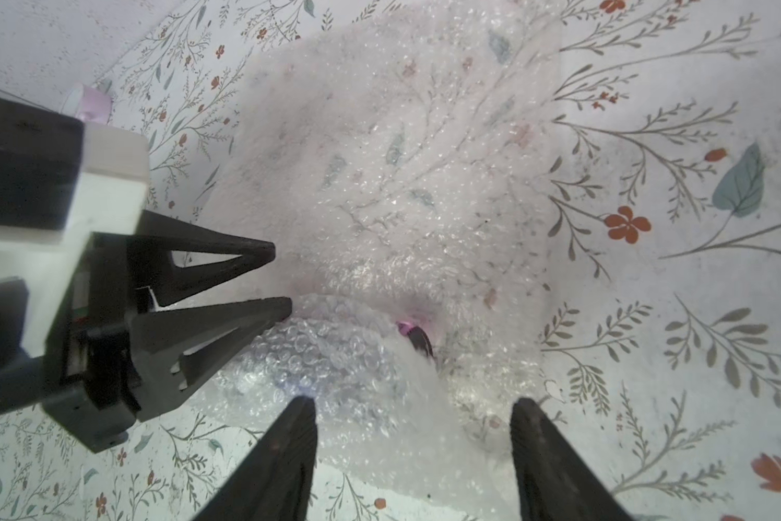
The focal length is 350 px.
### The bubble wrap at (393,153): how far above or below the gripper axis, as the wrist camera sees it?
Looks like 1.2 cm up.

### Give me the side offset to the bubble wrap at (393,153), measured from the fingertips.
Maybe 1.6 cm to the left.

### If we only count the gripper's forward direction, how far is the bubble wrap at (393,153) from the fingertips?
19.2 cm or so.

